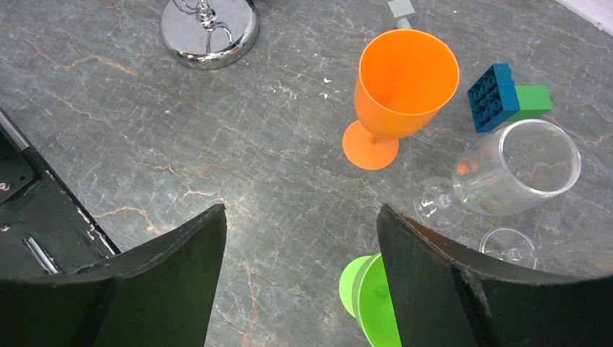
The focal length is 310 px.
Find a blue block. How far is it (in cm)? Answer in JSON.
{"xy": [492, 95], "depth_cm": 38.3}
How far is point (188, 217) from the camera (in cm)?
39.1
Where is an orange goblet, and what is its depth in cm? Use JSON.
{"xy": [407, 83], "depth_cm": 31.8}
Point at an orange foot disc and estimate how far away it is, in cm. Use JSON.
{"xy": [369, 155], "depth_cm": 40.8}
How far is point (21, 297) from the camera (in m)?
0.045
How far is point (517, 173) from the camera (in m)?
0.249
